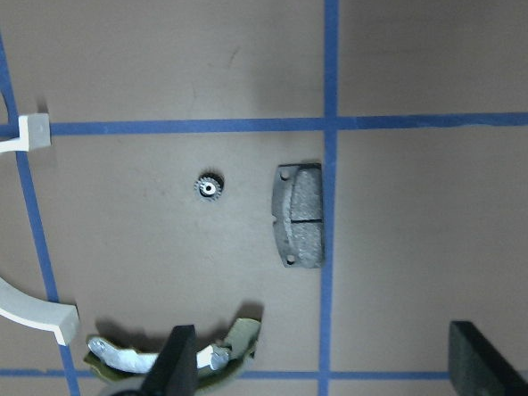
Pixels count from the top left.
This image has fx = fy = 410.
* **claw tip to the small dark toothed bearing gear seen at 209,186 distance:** 190mm.
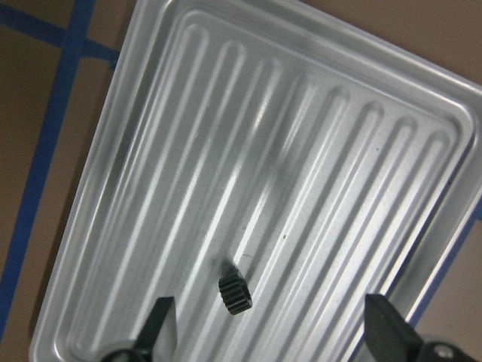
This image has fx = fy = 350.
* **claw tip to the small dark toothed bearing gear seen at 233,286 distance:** 34mm.
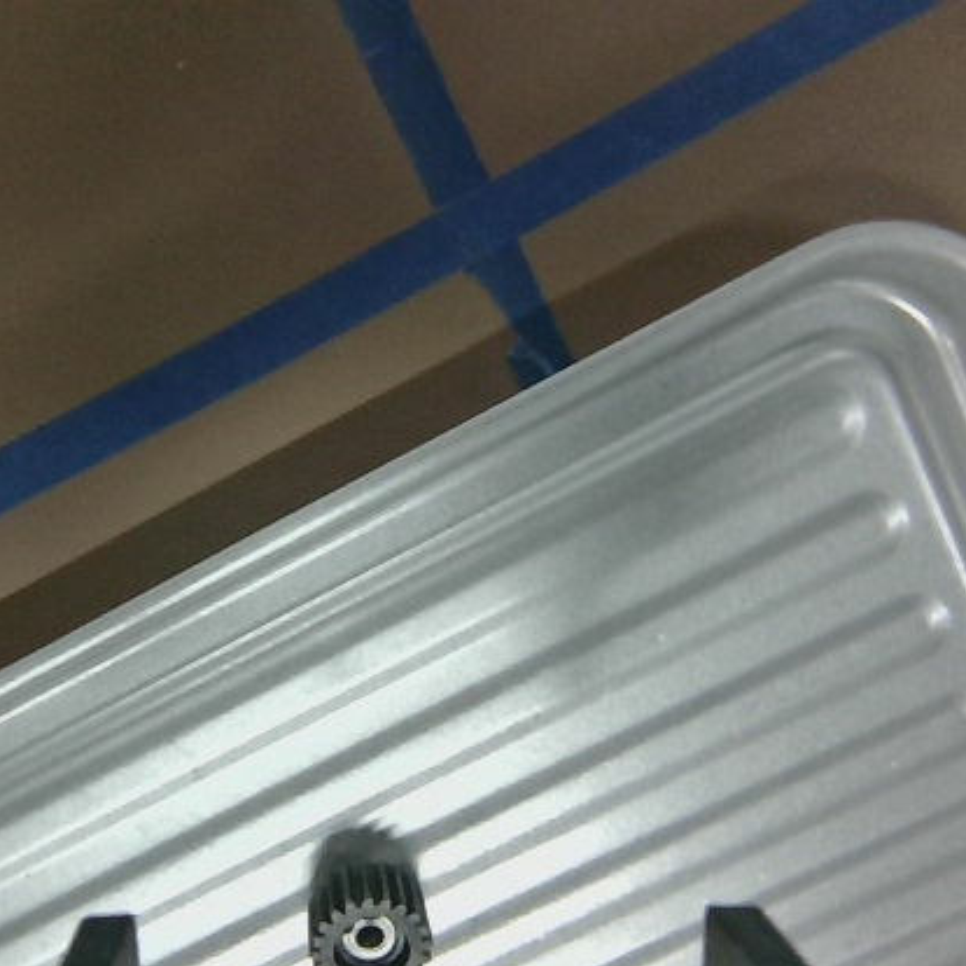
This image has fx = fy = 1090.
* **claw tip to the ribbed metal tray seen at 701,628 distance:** 75mm.
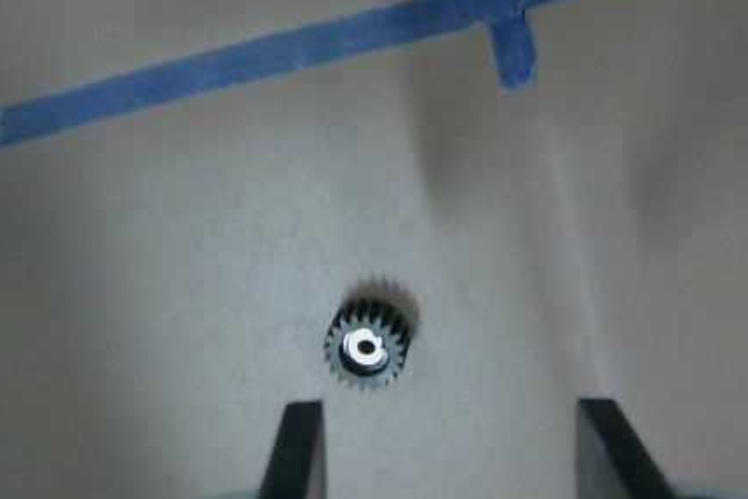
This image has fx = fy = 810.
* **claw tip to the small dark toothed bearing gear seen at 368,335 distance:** 60mm.
